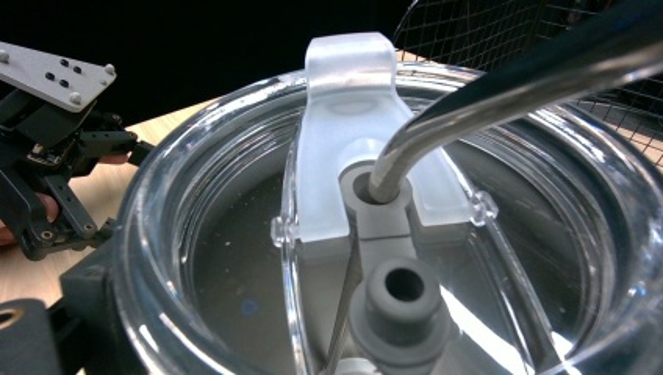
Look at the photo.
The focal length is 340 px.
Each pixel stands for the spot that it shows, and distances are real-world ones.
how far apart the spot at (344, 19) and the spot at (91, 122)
roughly 134.2 cm
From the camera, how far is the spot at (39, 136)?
roughly 20.5 cm
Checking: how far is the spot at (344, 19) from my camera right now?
roughly 141.5 cm
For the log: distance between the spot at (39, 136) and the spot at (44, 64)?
roughly 4.3 cm
